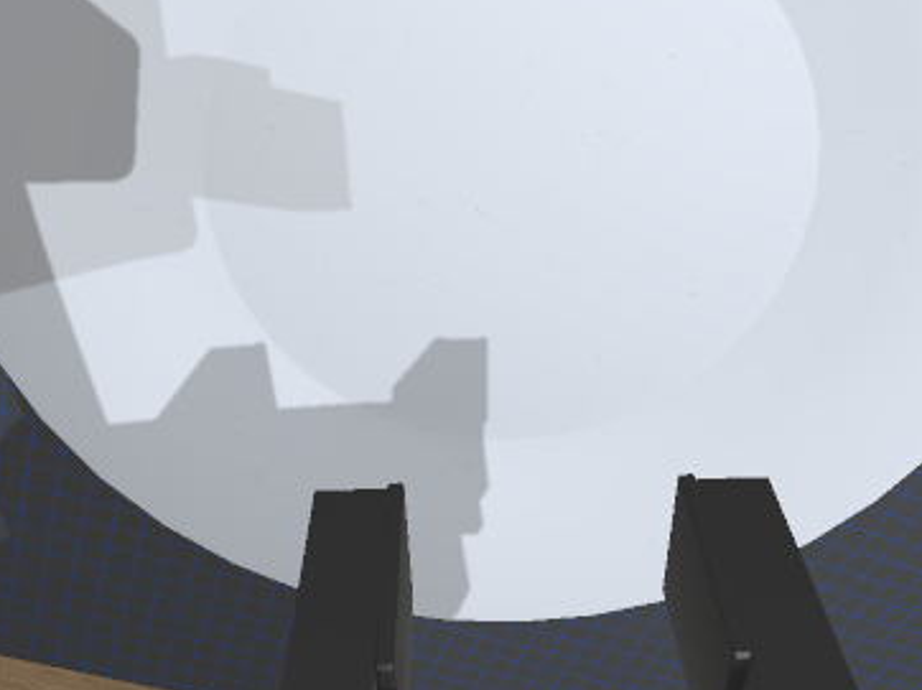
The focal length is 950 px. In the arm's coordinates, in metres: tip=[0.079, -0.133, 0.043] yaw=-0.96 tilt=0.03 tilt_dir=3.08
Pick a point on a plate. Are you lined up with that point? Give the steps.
Plate: at (510, 215)
Where the gripper would land: (510, 202)
Offset right in the picture ≈ 0.000 m
Offset up in the picture ≈ -0.004 m
Picture right, in the arm's axes = (cos(yaw), sin(yaw)) = (cos(-0.96), sin(-0.96)) = (0.574, -0.819)
Picture up, in the arm's axes = (-sin(yaw), cos(yaw)) = (0.819, 0.574)
Move = offset right * picture right + offset up * picture up = 0.000 * (0.574, -0.819) + (-0.004) * (0.819, 0.574) = (-0.003, -0.002) m
Target = tip + move = (0.079, -0.133) + (-0.003, -0.002) = (0.076, -0.135) m
Distance to move = sqrt((-0.003)^2 + (-0.002)^2) = 0.004 m
Lined up (within 0.02 m)? 0.004 < 0.02, so yes
